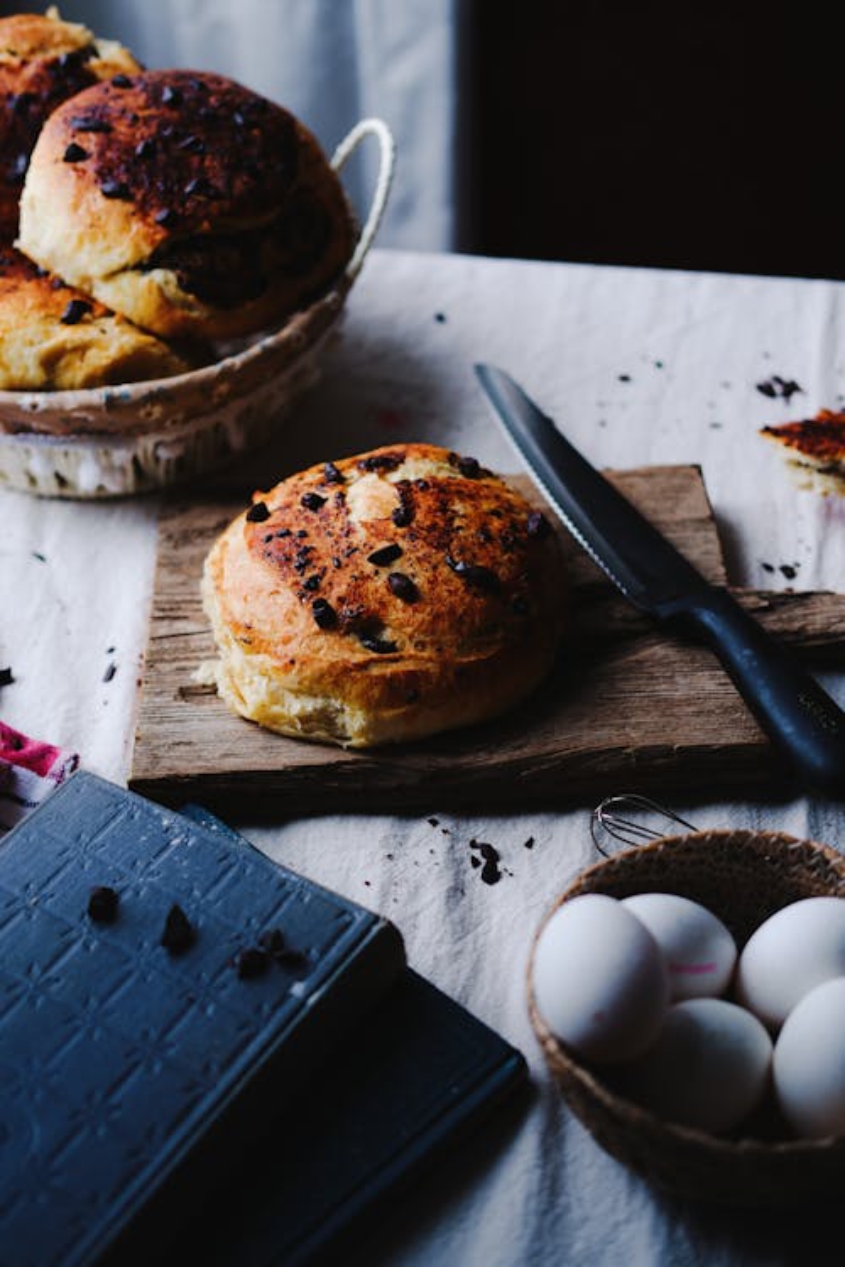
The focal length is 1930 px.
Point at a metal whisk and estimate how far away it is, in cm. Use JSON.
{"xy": [626, 825], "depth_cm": 67.7}
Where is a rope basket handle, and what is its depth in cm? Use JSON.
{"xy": [379, 183], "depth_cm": 84.8}
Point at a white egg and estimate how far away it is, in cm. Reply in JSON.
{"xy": [600, 978], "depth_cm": 54.3}
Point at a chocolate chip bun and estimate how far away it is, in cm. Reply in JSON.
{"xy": [382, 600], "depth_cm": 68.0}
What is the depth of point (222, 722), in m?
0.69
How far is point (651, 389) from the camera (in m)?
0.88
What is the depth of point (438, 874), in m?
0.66
